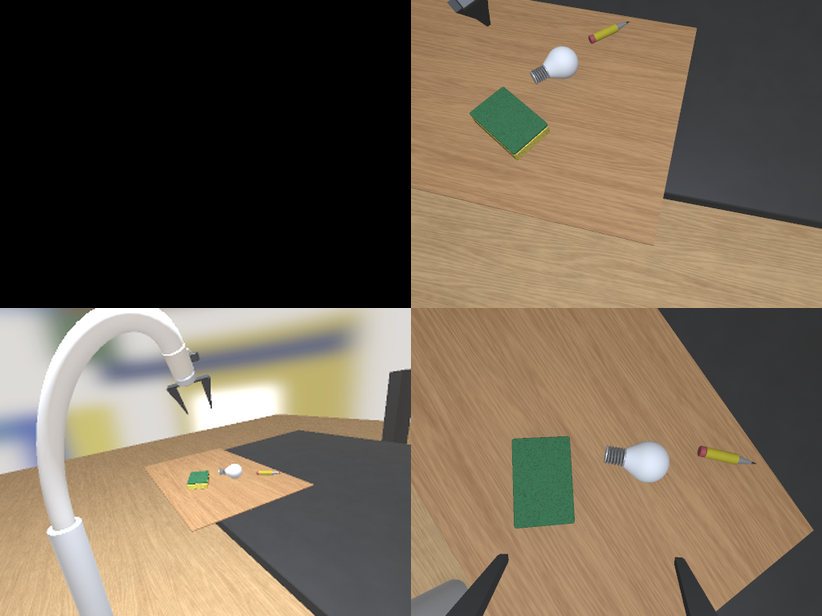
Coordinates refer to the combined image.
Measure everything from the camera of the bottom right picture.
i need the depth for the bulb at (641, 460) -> 15.0 inches
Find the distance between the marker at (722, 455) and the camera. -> 17.1 inches
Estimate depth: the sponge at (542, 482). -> 15.1 inches
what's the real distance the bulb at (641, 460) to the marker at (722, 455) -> 5.3 inches
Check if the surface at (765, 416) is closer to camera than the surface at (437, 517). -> no
